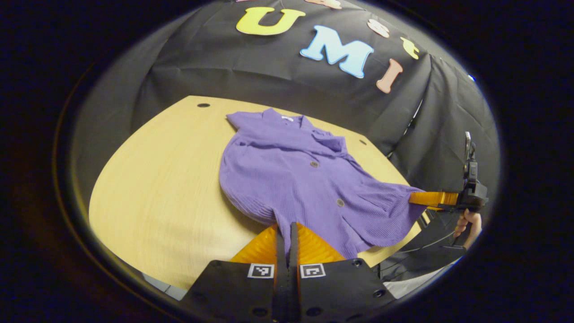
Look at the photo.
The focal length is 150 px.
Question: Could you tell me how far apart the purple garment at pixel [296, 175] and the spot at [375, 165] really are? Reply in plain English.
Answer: The distance from the purple garment at pixel [296, 175] to the spot at [375, 165] is 0.435 m.

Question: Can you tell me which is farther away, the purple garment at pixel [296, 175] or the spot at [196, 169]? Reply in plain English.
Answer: Checking the purple garment at pixel [296, 175] against the spot at [196, 169], the farther from the camera turns out to be the purple garment at pixel [296, 175].

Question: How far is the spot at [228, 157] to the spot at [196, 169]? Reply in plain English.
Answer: Taking depth into account, the spot at [228, 157] and the spot at [196, 169] are 0.077 m apart.

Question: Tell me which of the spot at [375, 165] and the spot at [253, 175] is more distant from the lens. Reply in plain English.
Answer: Comparing how far the spot at [375, 165] and the spot at [253, 175] are from the camera, the farther is the spot at [375, 165].

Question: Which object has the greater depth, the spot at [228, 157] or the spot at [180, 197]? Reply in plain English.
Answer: Of the spot at [228, 157] and the spot at [180, 197], the one farther from the camera is the spot at [228, 157].

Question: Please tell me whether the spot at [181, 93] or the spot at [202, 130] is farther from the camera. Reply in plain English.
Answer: Between the spot at [181, 93] and the spot at [202, 130], the greater distance from the camera belongs to the spot at [181, 93].

